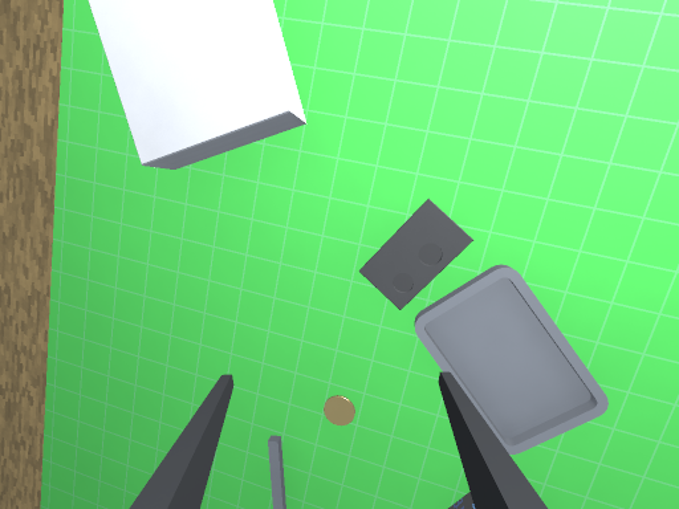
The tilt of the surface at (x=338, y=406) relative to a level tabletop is 0 deg.
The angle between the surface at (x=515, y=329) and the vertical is 90 deg.
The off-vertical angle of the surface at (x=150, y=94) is 90 deg.
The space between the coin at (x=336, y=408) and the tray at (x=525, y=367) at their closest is 75 mm.
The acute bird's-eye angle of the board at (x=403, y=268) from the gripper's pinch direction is 47 deg.
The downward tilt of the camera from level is 76 deg.
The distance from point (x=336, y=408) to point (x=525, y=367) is 141 mm.
